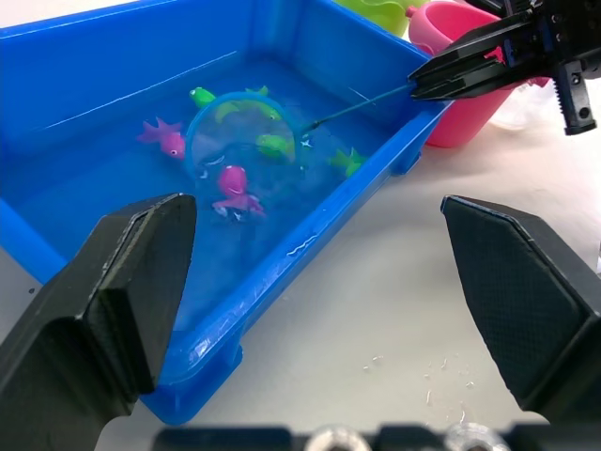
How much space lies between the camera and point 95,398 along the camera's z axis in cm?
6.1

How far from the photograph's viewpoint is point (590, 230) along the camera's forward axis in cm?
31.0

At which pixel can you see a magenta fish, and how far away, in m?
(236, 191), 0.229 m

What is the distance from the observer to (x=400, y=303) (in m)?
0.23

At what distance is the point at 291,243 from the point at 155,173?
0.12m

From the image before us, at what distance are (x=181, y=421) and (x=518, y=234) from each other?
151mm

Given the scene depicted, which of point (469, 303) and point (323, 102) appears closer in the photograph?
point (469, 303)

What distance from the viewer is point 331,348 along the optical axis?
0.659 ft

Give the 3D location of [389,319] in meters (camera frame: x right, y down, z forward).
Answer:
(0.053, 0.057, 0.219)

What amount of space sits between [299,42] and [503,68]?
17.0cm

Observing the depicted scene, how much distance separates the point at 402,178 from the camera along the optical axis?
0.29 metres

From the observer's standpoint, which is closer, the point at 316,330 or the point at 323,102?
the point at 316,330

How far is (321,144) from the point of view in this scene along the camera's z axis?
0.920 feet

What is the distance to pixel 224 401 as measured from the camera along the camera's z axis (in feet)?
0.56

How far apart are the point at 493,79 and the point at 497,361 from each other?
0.19 metres

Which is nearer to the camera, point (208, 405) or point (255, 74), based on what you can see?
point (208, 405)

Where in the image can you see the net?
(242, 141)

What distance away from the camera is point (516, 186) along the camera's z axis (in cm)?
32.6

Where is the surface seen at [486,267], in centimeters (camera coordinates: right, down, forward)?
(4.0, 0.9, 7.9)
